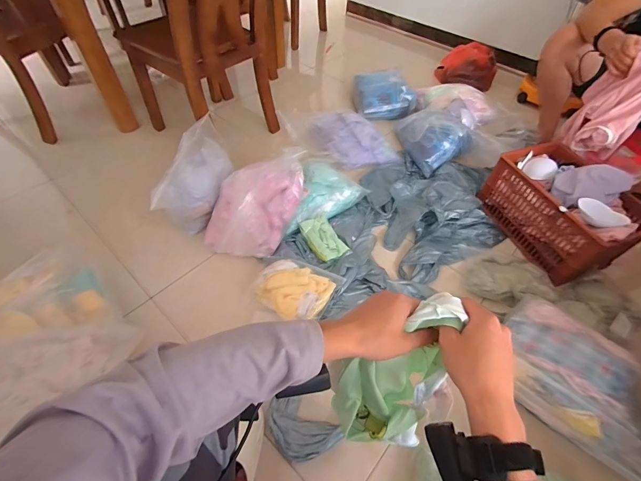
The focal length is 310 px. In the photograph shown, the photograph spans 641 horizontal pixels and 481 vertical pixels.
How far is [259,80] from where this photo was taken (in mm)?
1411

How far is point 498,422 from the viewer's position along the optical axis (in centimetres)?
29.9

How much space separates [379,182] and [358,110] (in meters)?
0.60

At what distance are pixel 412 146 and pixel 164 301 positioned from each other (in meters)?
1.20

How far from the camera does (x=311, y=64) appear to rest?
244.2cm

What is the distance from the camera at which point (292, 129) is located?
4.799ft

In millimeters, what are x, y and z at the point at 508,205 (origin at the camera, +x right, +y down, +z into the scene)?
(734, -137, 1213)

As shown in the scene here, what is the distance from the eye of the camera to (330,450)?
0.77 metres

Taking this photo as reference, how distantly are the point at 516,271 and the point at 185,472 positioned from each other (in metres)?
1.09

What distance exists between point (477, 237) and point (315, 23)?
200.2 cm

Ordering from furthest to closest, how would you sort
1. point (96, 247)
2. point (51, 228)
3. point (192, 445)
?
point (51, 228) > point (96, 247) > point (192, 445)

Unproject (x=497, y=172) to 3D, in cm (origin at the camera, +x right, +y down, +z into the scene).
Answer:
(69.3, -26.6, 121.6)

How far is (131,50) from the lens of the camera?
122.0 cm

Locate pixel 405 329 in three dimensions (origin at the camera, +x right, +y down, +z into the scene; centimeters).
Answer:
(10.8, 11.2, 39.6)

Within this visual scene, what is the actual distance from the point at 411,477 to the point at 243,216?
79.1cm

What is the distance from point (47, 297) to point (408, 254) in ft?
3.55

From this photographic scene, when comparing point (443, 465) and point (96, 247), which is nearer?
point (443, 465)

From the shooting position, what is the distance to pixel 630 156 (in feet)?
4.76

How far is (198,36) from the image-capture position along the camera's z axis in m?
1.11

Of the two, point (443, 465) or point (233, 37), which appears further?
point (233, 37)

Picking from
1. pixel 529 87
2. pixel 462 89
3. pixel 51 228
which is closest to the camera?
pixel 51 228

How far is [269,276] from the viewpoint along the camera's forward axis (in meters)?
1.02

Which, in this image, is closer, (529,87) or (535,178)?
(535,178)
